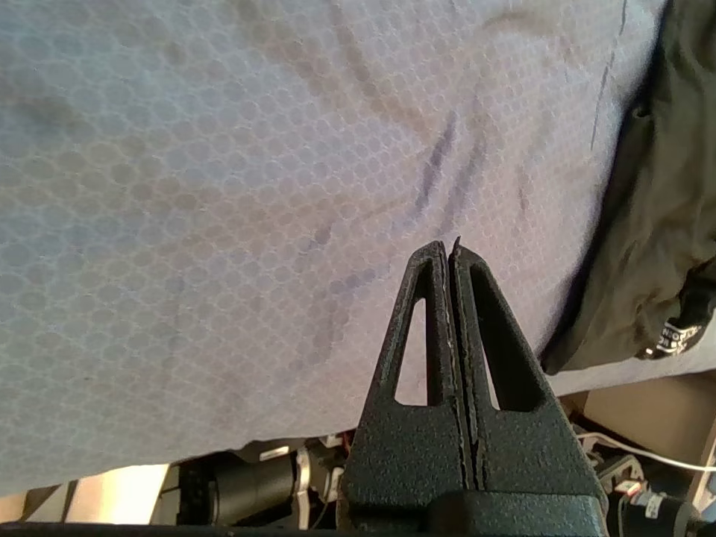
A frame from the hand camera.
[request] So how far is point x=257, y=345 from point x=2, y=388?
(1) 8.6 centimetres (2) 1.8 centimetres (3) 4.0 centimetres
[reply] (1) 8.6 centimetres
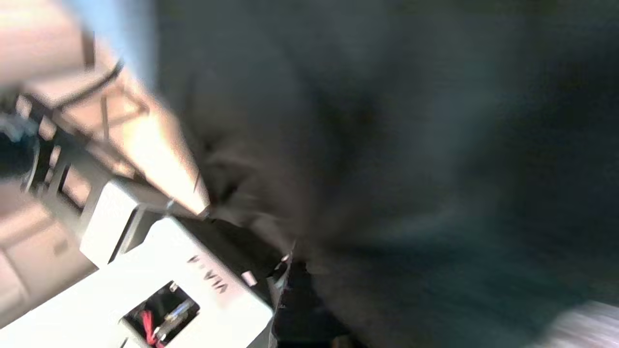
[request] So how far is point x=265, y=253 from point x=129, y=110?
(1) 563.9 centimetres (2) 123.9 centimetres (3) 340.3 centimetres (4) 205.3 centimetres
[reply] (2) 123.9 centimetres
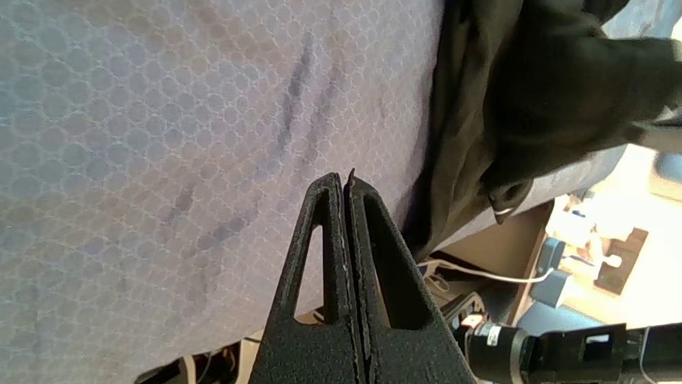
[request] So how far is point x=121, y=194 from point x=139, y=334?
(1) 7.3 centimetres (2) 14.1 centimetres (3) 27.3 centimetres
[reply] (1) 7.3 centimetres
